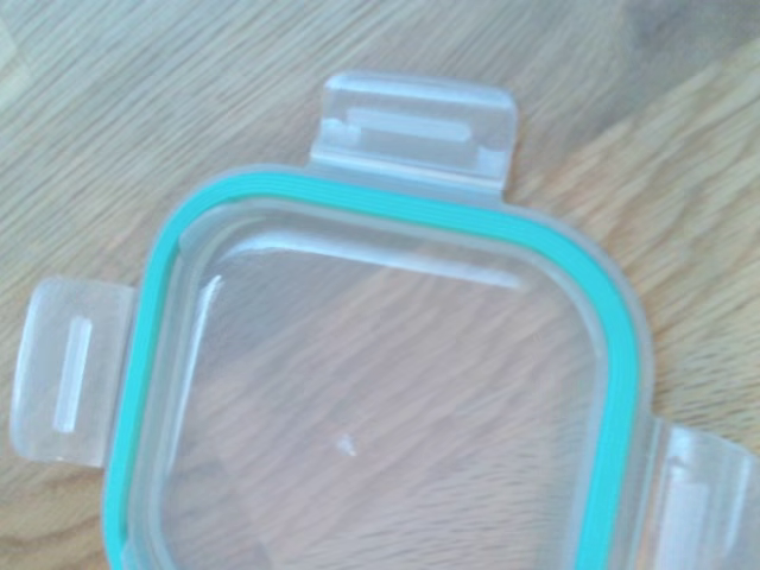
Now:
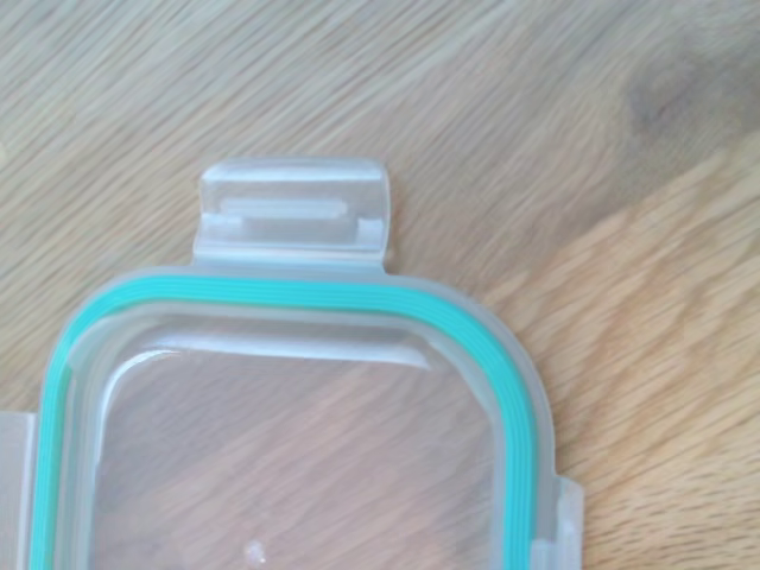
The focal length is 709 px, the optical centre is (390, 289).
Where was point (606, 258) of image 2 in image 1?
[613, 162]
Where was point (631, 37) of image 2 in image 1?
out of view
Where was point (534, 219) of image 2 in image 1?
[546, 128]
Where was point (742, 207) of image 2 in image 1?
[735, 112]
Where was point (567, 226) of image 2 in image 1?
[576, 134]
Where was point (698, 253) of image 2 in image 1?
[697, 155]
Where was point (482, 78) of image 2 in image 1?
out of view
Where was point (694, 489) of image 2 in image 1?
[696, 369]
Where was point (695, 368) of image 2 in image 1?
[695, 259]
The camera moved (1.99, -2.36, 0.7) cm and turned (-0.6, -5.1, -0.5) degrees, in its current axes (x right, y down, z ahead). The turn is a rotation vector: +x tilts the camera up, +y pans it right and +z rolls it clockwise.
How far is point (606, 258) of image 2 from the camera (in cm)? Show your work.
In image 1: (613, 162)
Lens distortion: small
Without the rotation = (613, 162) rotated by (0.6, 5.1, 0.5) degrees = (686, 152)
Parallax in y = 152 - 258 = -106 px
Pixels from centre = 152 - 289 = -137 px
Depth = (focal length * move down - pixels from centre * move ahead) / parallax = (709 * (-2.36) - (-137) * 0.7) / (-106) = (-1673.24 - (-95.9)) / (-106) = -1577.34 / (-106) = 14.9 cm
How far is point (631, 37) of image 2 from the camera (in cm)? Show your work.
In image 1: out of view, so can't triangulate
Estimated depth ~ 15.1 cm
